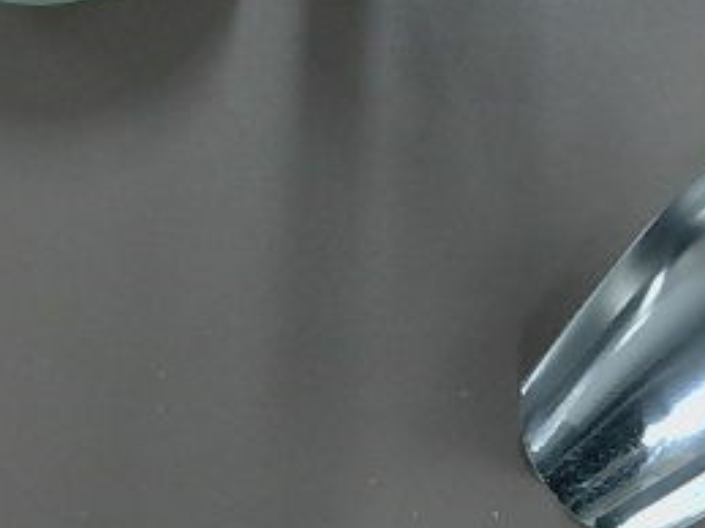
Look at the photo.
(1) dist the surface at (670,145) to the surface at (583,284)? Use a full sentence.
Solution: The Euclidean distance from the surface at (670,145) to the surface at (583,284) measures 6.1 centimeters.
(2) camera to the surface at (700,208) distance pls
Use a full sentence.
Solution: The surface at (700,208) sits 41.1 centimeters from the camera.
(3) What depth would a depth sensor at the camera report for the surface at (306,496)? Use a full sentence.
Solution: The surface at (306,496) sits 43.0 centimeters from the camera.
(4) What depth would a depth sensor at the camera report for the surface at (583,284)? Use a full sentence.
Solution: The distance from the camera to the surface at (583,284) comes out to 44.2 centimeters.
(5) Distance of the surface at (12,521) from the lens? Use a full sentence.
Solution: The camera sees the surface at (12,521) at a depth of 43.6 centimeters.
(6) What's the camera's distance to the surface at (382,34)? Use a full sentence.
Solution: The camera sees the surface at (382,34) at a depth of 47.4 centimeters.
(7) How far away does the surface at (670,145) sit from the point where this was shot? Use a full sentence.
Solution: The range from the camera to the surface at (670,145) is 45.4 centimeters.
